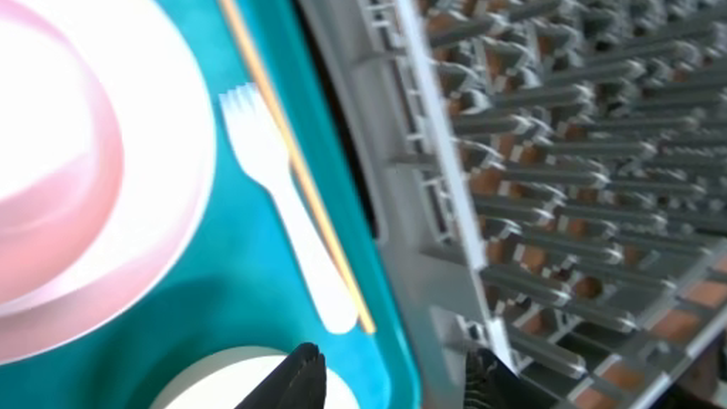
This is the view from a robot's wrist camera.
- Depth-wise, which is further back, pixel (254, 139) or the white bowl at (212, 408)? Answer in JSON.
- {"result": "pixel (254, 139)"}
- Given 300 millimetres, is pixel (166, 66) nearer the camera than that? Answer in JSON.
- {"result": true}
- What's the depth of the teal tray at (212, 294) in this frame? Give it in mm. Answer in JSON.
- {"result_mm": 263}
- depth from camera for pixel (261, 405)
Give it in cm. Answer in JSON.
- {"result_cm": 6.8}
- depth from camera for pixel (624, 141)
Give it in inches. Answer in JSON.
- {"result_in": 11.9}
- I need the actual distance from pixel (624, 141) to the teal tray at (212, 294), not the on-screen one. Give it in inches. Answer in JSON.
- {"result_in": 11.0}
